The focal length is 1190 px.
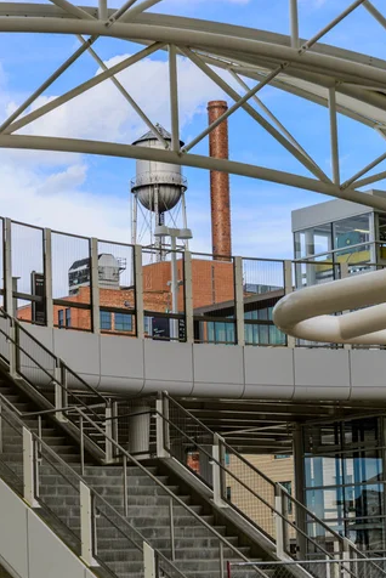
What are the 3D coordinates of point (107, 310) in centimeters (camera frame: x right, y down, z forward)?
(-189, 47, 2645)

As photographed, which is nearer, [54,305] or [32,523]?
[32,523]

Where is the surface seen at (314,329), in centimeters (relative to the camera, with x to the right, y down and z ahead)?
(198, 66, 1934)

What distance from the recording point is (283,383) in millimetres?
27716

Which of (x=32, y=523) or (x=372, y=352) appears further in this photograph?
(x=372, y=352)

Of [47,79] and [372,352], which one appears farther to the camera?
[372,352]

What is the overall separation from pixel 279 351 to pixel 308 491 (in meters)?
6.14

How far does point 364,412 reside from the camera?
31.2 meters

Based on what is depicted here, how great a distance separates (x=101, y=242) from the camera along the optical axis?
26.7m

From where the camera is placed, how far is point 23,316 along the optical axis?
25.0 meters

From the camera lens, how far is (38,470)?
56.0 feet

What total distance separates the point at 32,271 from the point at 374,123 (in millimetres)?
8292

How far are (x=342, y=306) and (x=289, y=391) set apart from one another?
11.5 m

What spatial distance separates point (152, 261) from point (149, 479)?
31.9 feet

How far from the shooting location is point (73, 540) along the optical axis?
53.5 ft

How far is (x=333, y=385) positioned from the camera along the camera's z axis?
28.0 meters

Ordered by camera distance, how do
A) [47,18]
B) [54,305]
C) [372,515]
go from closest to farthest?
[47,18]
[54,305]
[372,515]

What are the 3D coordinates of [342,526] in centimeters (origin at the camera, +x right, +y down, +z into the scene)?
(390, 617, 3089)

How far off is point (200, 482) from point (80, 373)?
20.1 feet

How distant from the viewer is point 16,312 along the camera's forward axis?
24874mm

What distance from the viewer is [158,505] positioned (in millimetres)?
18722

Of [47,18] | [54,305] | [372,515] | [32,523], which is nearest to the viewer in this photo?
[47,18]

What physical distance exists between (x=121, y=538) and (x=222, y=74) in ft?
56.7
